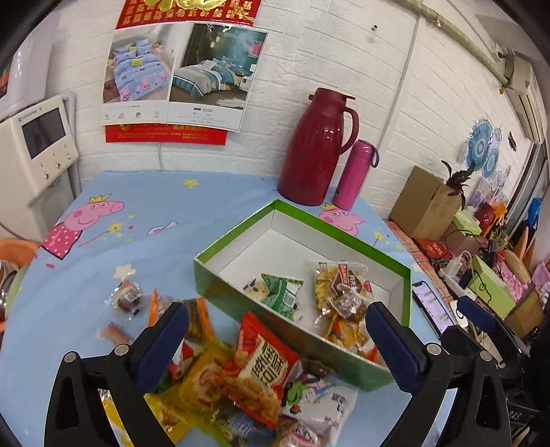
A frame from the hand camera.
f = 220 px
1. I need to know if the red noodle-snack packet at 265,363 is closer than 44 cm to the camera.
yep
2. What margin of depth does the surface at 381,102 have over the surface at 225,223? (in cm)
roughly 13 cm
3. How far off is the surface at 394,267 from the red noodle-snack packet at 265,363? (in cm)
roughly 30 cm
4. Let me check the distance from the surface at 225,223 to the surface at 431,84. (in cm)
roughly 89 cm
